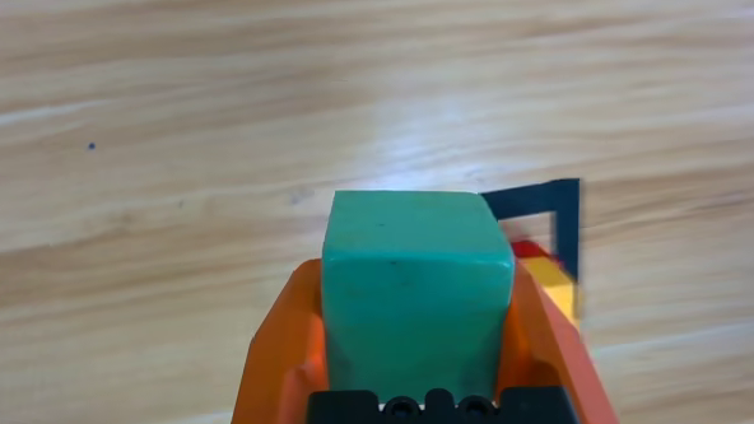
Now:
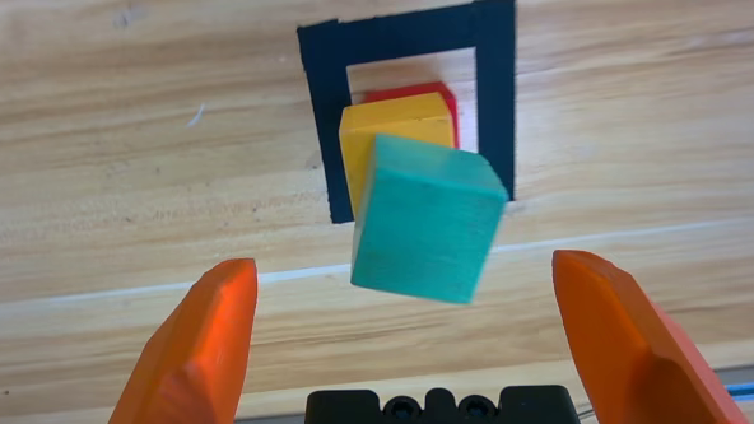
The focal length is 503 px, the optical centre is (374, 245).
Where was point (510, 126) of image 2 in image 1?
[577, 264]
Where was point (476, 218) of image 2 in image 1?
moved
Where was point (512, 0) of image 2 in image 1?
[577, 179]
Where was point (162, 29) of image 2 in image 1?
[323, 205]
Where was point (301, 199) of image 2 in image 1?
hidden
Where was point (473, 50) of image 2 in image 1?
[551, 213]
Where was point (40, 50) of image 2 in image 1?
[227, 222]
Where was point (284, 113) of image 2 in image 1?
hidden
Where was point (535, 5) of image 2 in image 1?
[593, 182]
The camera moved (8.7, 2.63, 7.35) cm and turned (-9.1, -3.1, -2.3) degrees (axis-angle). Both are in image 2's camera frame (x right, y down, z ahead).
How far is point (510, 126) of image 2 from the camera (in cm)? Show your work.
In image 1: (577, 264)
Lens distortion: small
Corrected for the turn = (577, 264) rotated by (9.1, 3.1, 2.3) degrees = (611, 192)
Shift in x = 611 - 510 = 101 px
Pixels from centre = 611 - 374 = 237 px
Depth = (focal length · move right - pixels from centre · move ahead) / shift = (503 · 8.7 - 237 · 7.35) / 101 = (4376.1 - 1741.95) / 101 = 2634.15 / 101 = 26.1 cm
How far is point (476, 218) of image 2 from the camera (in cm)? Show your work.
In image 1: it moved, so can't triangulate
Depth ≈ 15.0 cm
